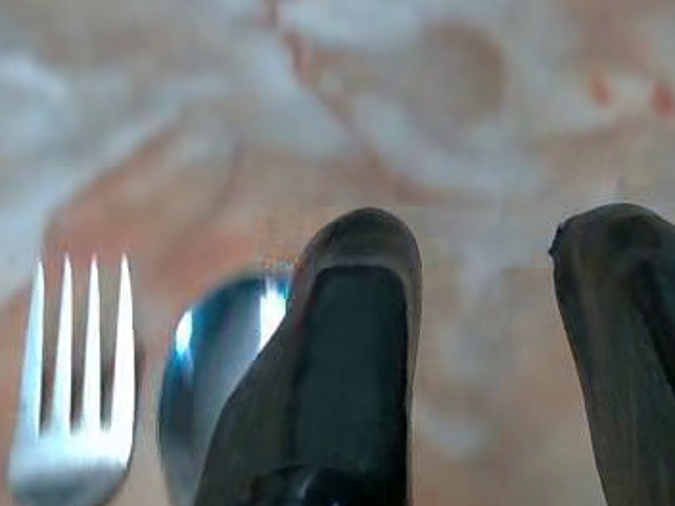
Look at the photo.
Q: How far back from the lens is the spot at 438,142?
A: 24.2 centimetres
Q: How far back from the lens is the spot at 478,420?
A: 17.1 centimetres
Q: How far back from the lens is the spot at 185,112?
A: 24.4 centimetres
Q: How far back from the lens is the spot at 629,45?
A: 29.4 centimetres
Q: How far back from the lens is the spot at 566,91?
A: 26.8 centimetres
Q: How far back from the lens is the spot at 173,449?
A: 15.1 centimetres
